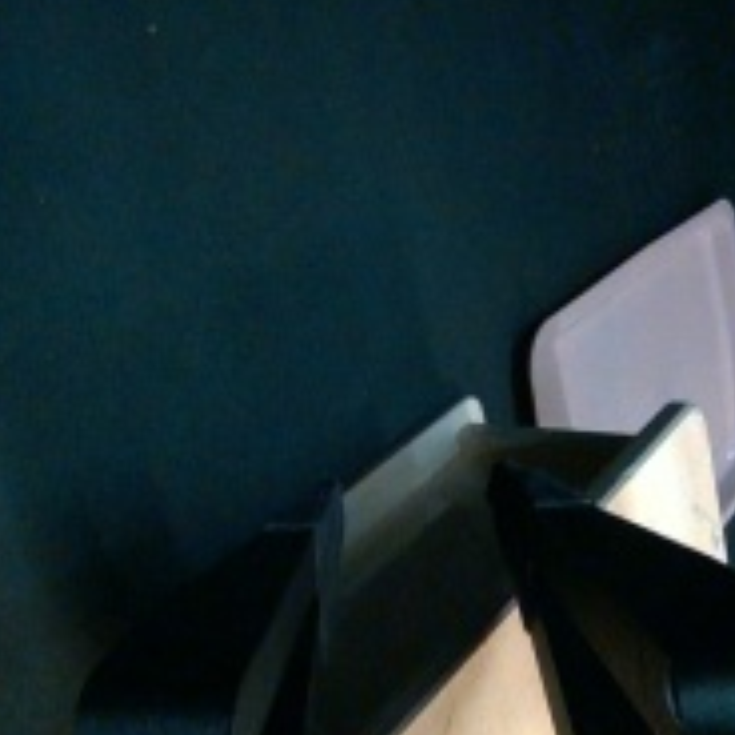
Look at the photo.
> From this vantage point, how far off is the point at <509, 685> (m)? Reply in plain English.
The depth of the point at <509, 685> is 0.156 meters.
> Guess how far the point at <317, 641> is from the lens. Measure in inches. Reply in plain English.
In this image, the depth of the point at <317, 641> is roughly 4.8 inches.
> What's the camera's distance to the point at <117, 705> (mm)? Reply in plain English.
In camera coordinates, the point at <117, 705> has a depth of 73 millimeters.
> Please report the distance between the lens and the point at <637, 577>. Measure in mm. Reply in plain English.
Seen from the camera, the point at <637, 577> lies at a depth of 86 millimeters.
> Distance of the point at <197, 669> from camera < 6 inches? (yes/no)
Yes.
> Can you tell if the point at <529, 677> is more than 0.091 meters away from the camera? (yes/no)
Yes.
